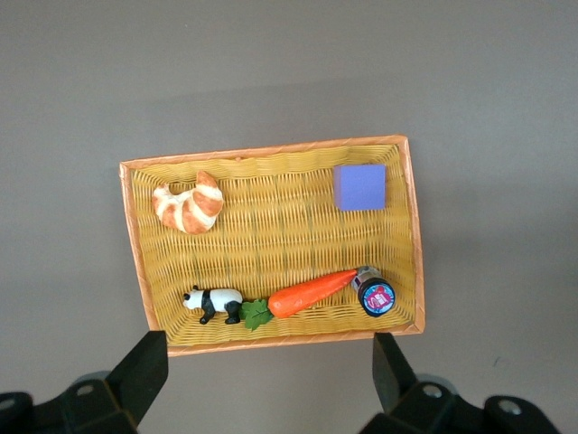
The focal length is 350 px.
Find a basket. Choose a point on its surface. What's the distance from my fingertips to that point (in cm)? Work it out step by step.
Where the fingertips would meet: at (269, 353), depth: about 16.4 cm
Basket: at (280, 234), depth: about 54.4 cm
Ahead = object depth - fingertip depth = 54.4 - 16.4 = 38.0 cm
Right of the fingertips: about -0.7 cm
Down from the fingertips: about -4.1 cm
Total distance = sqrt(ahead^2 + right^2 + down^2) = sqrt(38.0^2 + (-0.7)^2 + (-4.1)^2) = 38.2 cm
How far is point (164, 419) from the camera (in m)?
0.581
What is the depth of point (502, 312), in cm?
56.8
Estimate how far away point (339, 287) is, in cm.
53.2
